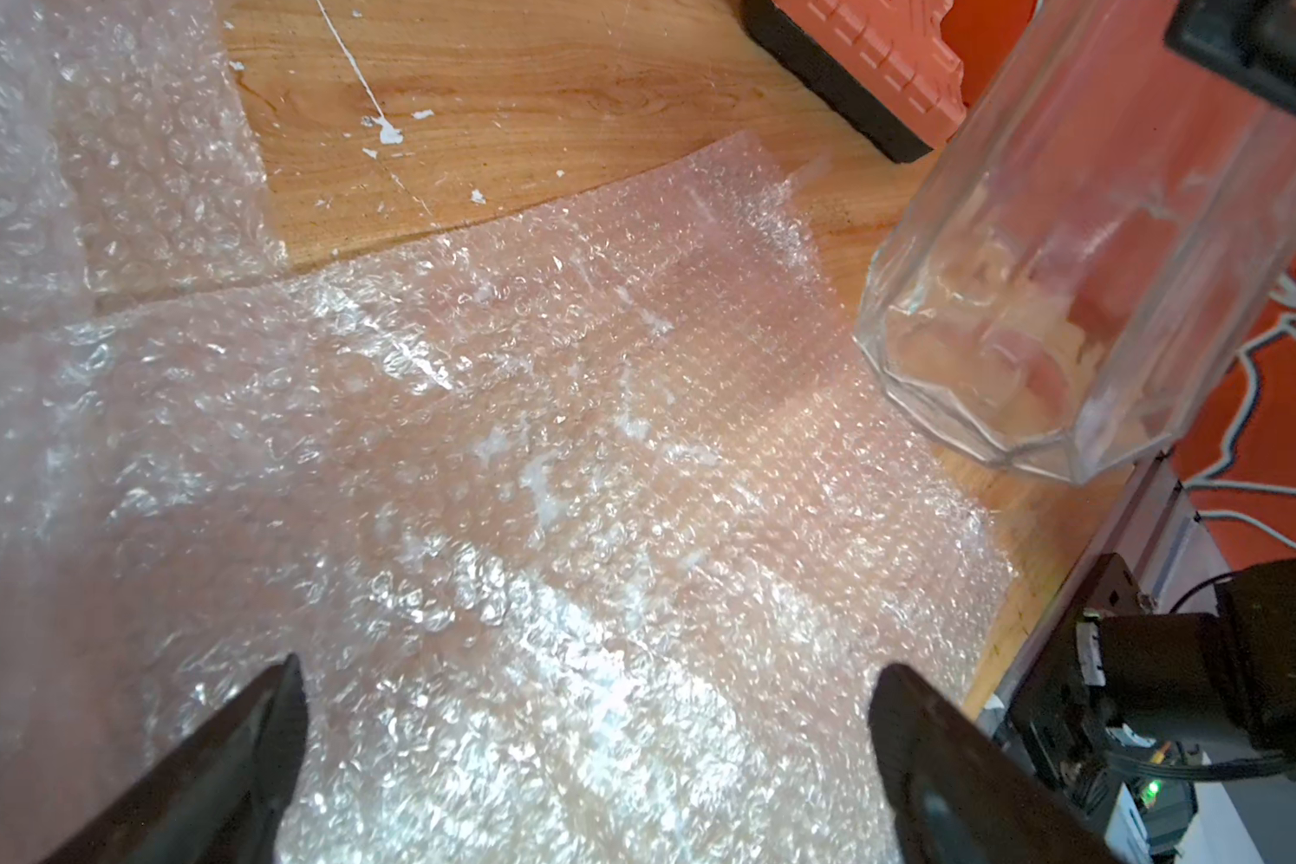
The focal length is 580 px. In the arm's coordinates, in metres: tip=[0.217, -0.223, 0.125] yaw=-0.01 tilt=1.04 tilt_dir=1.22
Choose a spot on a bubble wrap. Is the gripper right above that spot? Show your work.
Bubble wrap: pixel (528, 464)
Where the gripper would land: (422, 689)
Gap right in the picture ≈ 0.030 m
Gap up in the picture ≈ 0.070 m
Picture right, in the arm's axes = (cos(yaw), sin(yaw)) = (cos(-0.01), sin(-0.01)) = (1.000, -0.010)
Picture up, in the arm's axes = (-sin(yaw), cos(yaw)) = (0.010, 1.000)
Move = gap right × picture right + gap up × picture up = 0.030 × (1.000, -0.010) + 0.070 × (0.010, 1.000) = (0.031, 0.070) m
Goal = tip + move = (0.217, -0.223) + (0.031, 0.070) = (0.248, -0.153) m
Distance to move = √(0.031² + 0.070²) = 0.077 m
Lined up (within 0.02 m)? 0.077 ≥ 0.02, so no
